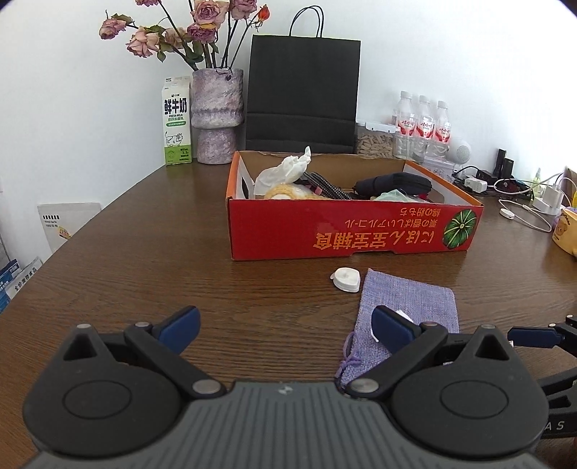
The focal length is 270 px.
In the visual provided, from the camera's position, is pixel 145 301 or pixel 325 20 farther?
pixel 325 20

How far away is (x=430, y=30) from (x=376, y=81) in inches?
10.25

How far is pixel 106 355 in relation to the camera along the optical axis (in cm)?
6.3

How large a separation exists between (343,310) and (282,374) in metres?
0.08

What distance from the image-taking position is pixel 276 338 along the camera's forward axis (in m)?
0.20

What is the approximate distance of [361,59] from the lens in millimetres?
582

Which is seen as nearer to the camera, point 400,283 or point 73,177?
point 400,283

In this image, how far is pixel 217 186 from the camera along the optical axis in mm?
491

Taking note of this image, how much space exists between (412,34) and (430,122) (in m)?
0.27

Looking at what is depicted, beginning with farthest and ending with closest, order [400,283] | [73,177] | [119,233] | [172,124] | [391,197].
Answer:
[73,177]
[172,124]
[119,233]
[391,197]
[400,283]

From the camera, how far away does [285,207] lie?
10.00 inches

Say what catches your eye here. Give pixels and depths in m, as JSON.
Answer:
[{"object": "vase", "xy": [217, 115], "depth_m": 0.559}]

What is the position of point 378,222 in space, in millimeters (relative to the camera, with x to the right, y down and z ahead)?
(98, -21, 276)

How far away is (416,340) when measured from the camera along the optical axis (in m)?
0.08

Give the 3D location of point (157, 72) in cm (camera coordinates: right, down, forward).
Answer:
(-36.9, -48.3, 59.6)

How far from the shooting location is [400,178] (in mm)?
342

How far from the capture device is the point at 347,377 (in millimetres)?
166

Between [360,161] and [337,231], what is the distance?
0.829 ft
